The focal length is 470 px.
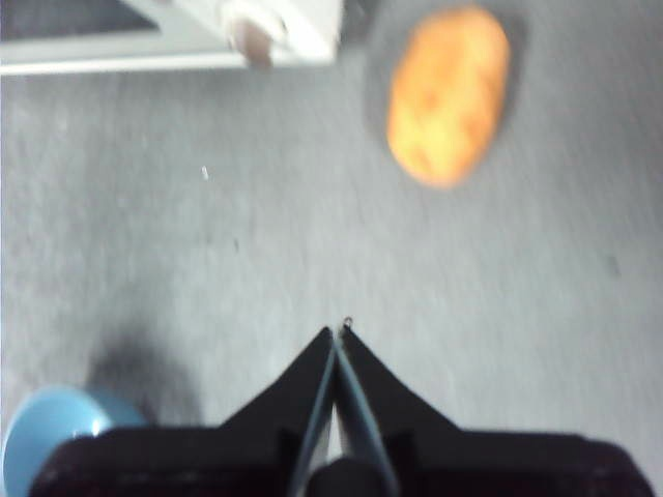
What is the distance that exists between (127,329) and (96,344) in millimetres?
35

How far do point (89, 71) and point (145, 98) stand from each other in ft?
0.233

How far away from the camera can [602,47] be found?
281 millimetres

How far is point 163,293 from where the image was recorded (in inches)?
14.84

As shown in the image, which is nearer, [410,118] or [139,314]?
[410,118]

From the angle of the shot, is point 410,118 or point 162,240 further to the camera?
point 162,240

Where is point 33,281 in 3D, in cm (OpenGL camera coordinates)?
(-27.7, -3.1, -42.5)

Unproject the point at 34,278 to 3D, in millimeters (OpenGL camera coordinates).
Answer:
(-276, -28, -425)

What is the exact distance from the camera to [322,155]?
0.338m

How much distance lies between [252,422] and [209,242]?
300mm

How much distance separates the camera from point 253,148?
14.04 inches

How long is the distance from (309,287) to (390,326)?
6.5cm

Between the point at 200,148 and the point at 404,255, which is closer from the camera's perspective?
the point at 404,255

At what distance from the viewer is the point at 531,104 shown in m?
0.294

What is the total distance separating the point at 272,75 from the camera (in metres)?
0.354

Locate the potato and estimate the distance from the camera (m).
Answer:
[448, 95], 0.261 m

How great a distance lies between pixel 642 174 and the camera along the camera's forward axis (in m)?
0.270

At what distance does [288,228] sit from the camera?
34.3cm
